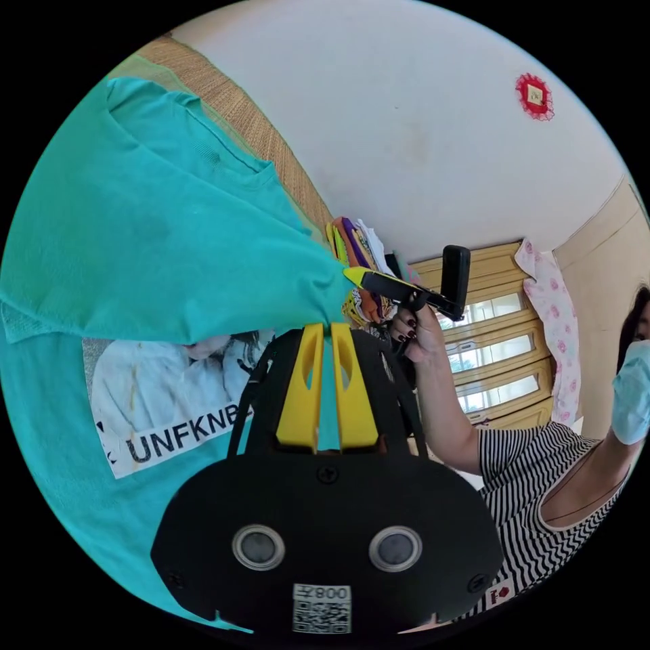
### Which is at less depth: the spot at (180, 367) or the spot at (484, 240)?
The spot at (180, 367)

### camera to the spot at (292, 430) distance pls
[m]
About 0.064 m

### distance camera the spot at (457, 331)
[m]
About 1.551 m

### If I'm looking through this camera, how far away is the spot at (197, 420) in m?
About 0.145 m

